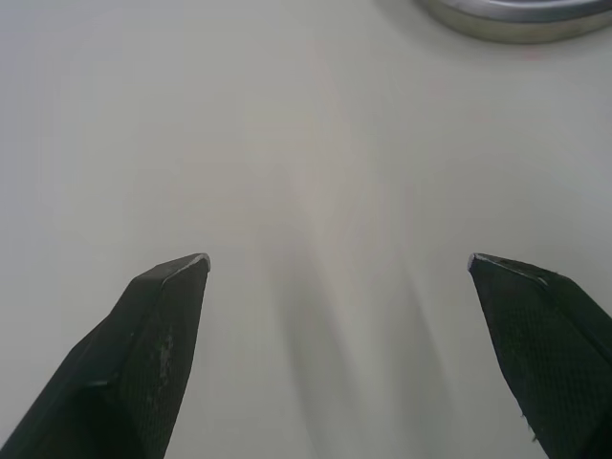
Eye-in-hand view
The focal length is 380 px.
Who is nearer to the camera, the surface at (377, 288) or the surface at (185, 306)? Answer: The surface at (185, 306)
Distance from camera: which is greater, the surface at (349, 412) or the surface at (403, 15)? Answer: The surface at (403, 15)
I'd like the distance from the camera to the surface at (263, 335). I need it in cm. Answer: 14.0 cm
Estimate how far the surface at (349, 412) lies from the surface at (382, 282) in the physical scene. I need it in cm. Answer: 4.6 cm
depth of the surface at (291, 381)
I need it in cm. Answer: 13.4 cm
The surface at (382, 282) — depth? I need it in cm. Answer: 13.9 cm
